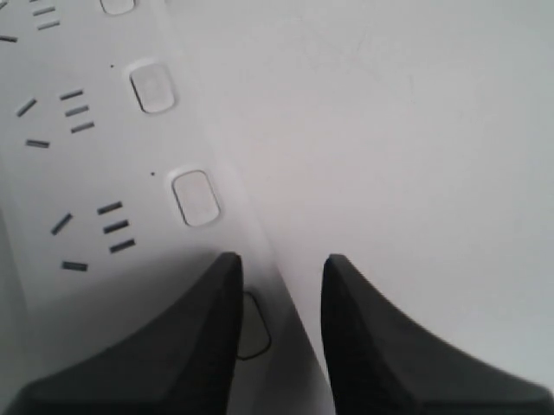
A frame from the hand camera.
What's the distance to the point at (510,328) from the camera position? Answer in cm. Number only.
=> 14.9
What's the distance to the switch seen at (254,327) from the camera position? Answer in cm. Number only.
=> 12.1
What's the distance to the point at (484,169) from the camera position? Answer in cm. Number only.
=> 16.2
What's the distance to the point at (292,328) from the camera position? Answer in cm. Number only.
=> 12.2
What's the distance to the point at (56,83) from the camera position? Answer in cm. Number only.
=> 13.6
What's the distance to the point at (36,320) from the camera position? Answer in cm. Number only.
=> 11.6
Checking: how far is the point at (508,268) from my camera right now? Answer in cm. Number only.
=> 15.4
